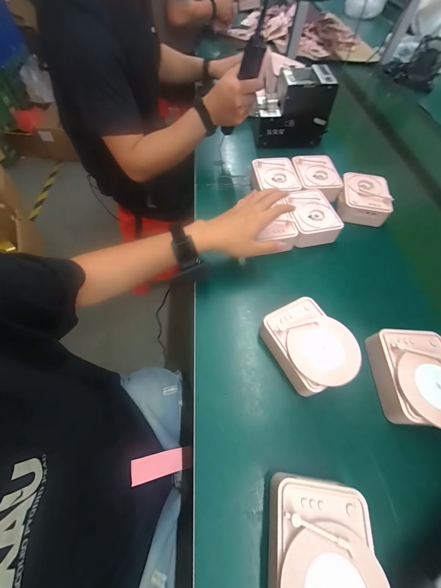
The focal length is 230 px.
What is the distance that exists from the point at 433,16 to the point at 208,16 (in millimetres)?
1157

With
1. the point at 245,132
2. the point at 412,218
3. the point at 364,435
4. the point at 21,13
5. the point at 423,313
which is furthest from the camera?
the point at 21,13

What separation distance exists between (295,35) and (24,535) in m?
1.507

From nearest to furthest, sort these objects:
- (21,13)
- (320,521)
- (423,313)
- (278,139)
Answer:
1. (320,521)
2. (423,313)
3. (278,139)
4. (21,13)

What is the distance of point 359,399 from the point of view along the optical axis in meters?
0.382

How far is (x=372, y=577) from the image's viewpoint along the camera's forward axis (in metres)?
0.221

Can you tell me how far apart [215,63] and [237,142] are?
0.317m

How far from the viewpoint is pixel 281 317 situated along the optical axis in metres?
0.364

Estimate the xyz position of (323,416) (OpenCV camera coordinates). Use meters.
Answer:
(0.166, 0.196, 0.372)

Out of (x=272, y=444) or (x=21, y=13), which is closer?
(x=272, y=444)

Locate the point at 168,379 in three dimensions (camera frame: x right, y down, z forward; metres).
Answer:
(-0.104, 0.172, 0.465)

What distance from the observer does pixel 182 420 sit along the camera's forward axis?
0.431 meters

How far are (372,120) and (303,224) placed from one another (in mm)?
857

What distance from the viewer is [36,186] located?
4.696ft

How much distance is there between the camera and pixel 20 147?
4.717 feet

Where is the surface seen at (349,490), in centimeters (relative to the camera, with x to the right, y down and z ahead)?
(14.3, 21.8, 25.8)

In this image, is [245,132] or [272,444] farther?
[245,132]

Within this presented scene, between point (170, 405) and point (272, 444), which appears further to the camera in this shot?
point (170, 405)

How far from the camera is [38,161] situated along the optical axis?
4.867 feet

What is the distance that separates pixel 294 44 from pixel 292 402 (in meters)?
1.337

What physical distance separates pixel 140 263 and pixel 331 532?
0.401 m

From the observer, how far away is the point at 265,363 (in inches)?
14.64

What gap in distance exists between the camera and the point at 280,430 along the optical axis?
328mm
